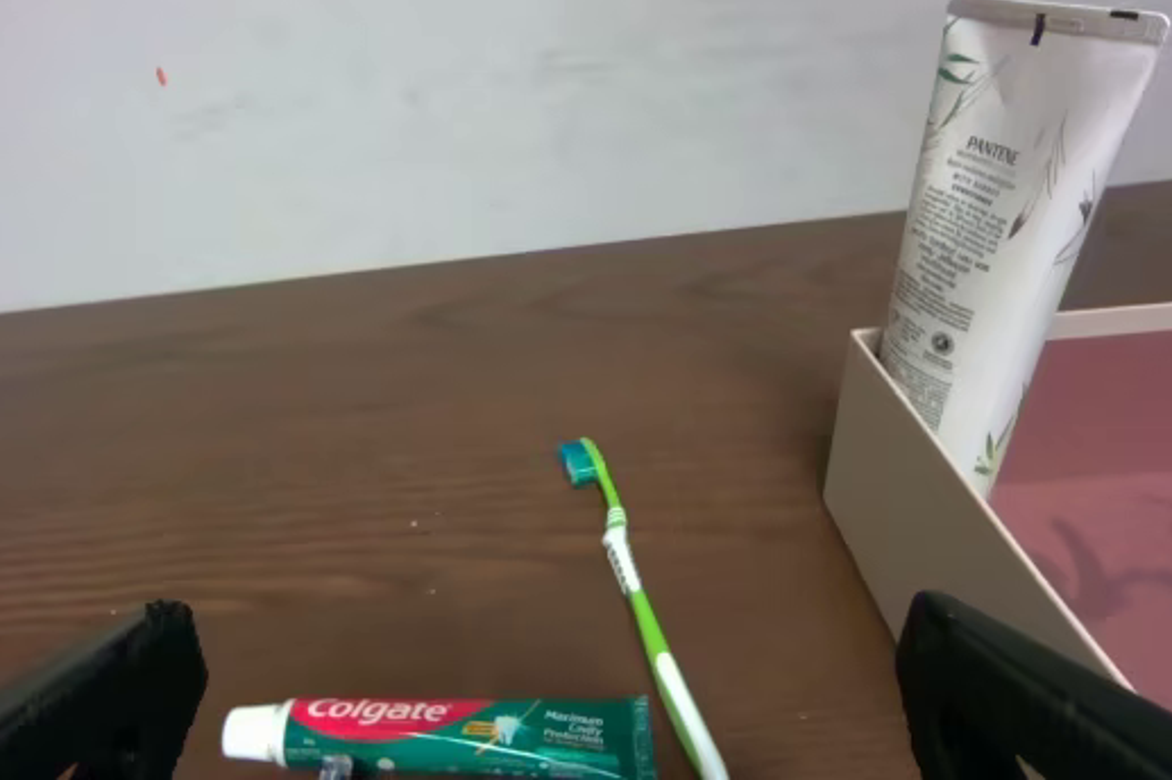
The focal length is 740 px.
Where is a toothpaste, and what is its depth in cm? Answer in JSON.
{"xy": [538, 735], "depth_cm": 24.3}
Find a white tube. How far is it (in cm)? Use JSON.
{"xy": [1048, 64], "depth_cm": 20.7}
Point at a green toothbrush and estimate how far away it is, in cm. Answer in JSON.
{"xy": [583, 461], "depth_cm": 37.5}
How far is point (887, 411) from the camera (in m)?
0.27
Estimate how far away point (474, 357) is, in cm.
48.7
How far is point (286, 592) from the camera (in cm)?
32.9
